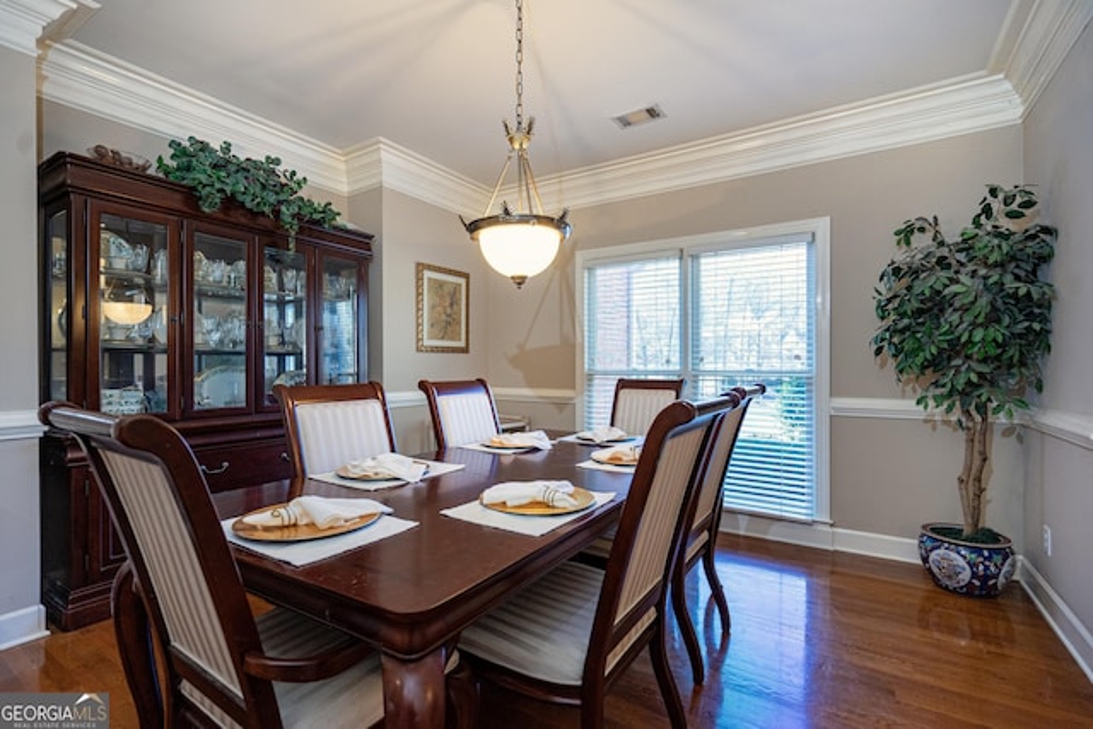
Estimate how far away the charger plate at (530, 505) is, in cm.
141.8
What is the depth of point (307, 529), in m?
1.22
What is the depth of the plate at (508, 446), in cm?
240.6
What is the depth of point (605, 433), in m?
2.63
